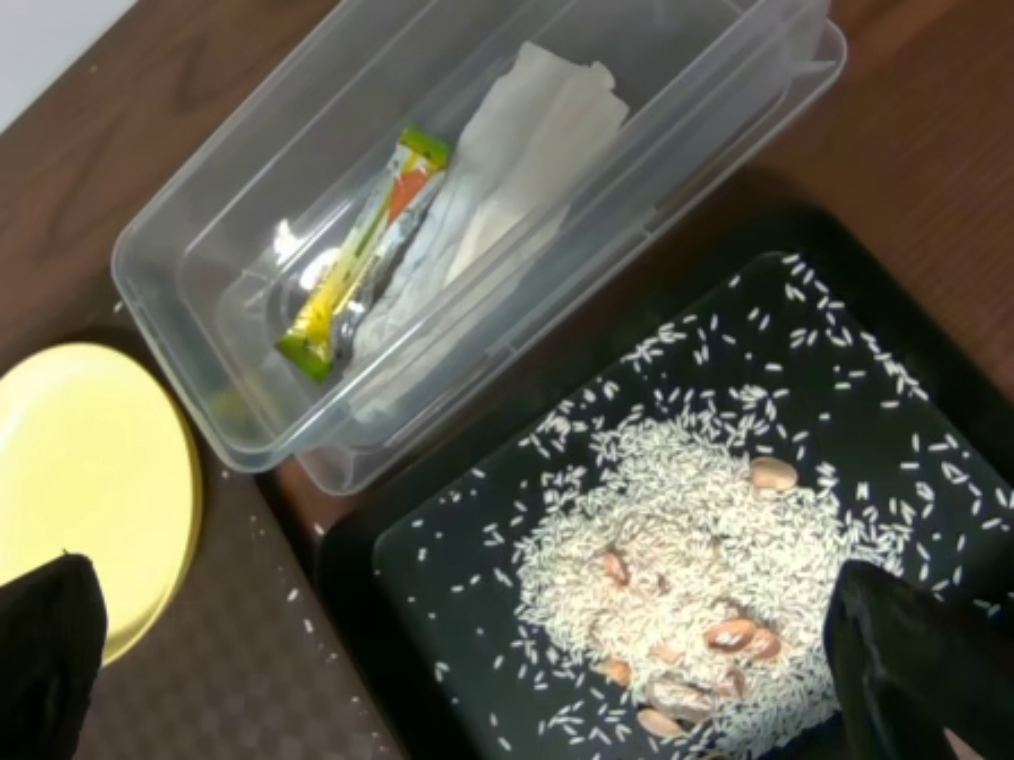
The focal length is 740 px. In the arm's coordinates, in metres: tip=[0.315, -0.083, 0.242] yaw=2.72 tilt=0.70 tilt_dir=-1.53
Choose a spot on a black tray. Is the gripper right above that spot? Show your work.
Black tray: at (413, 625)
Going straight down, the gripper lands at: (653, 534)
Gap right in the image ≈ -0.115 m
Gap up in the image ≈ -0.046 m
Image right, in the arm's axes = (cos(yaw), sin(yaw)) = (cos(2.72), sin(2.72)) = (-0.912, 0.409)
Image up, in the arm's axes = (-sin(yaw), cos(yaw)) = (-0.409, -0.912)
Move = gap right × image right + gap up × image up = -0.115 × (-0.912, 0.409) + (-0.046) × (-0.409, -0.912) = (0.124, -0.005) m
New position = tip + move = (0.315, -0.083) + (0.124, -0.005) = (0.439, -0.088) m
Length of the move = √(0.124² + (-0.005)²) = 0.124 m
Lined up (within 0.02 m)? 0.124 ≥ 0.02, so no
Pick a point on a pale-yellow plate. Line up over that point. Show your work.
Pale-yellow plate: at (71, 471)
Going straight down, the gripper lands at: (653, 534)
Gap right in the image ≈ -0.335 m
Gap up in the image ≈ 0.027 m
Image right, in the arm's axes = (cos(yaw), sin(yaw)) = (cos(2.72), sin(2.72)) = (-0.912, 0.409)
Image up, in the arm's axes = (-sin(yaw), cos(yaw)) = (-0.409, -0.912)
Move = gap right × image right + gap up × image up = -0.335 × (-0.912, 0.409) + 0.027 × (-0.409, -0.912) = (0.294, -0.162) m
New position = tip + move = (0.315, -0.083) + (0.294, -0.162) = (0.609, -0.245) m
Length of the move = √(0.294² + (-0.162)²) = 0.336 m
Lined up already (within 0.02 m)? 0.336 ≥ 0.02, so no
